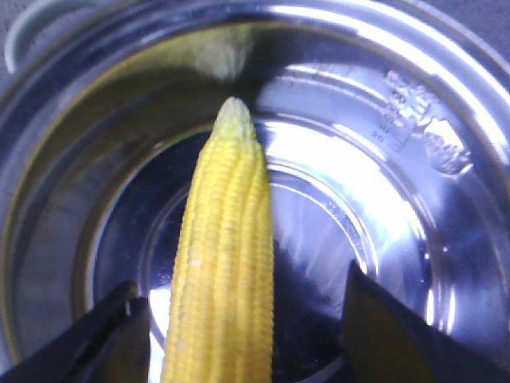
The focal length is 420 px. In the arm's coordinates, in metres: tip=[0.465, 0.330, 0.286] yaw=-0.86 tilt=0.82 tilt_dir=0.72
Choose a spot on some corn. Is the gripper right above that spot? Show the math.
Corn: at (220, 289)
Where the gripper would land: (247, 331)
Error right in the picture ≈ -0.010 m
Error up in the picture ≈ 0.015 m
Picture right, in the arm's axes = (cos(yaw), sin(yaw)) = (cos(-0.86), sin(-0.86)) = (0.652, -0.758)
Picture up, in the arm's axes = (-sin(yaw), cos(yaw)) = (0.758, 0.652)
Move = error right · picture right + error up · picture up = -0.010 · (0.652, -0.758) + 0.015 · (0.758, 0.652) = (0.005, 0.017) m
Target = tip + move = (0.465, 0.330) + (0.005, 0.017) = (0.470, 0.347) m
Distance to move = √(0.005² + 0.017²) = 0.018 m
Lined up (within 0.02 m)? 0.018 < 0.02, so yes
